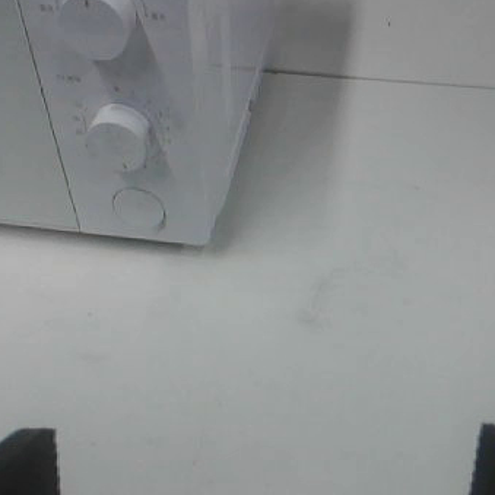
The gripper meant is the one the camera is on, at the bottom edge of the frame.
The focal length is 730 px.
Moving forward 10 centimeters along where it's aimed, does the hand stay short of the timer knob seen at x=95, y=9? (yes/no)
Yes.
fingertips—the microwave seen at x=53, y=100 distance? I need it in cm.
36.6
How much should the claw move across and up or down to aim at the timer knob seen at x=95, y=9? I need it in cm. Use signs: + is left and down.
[+7.8, -7.3]
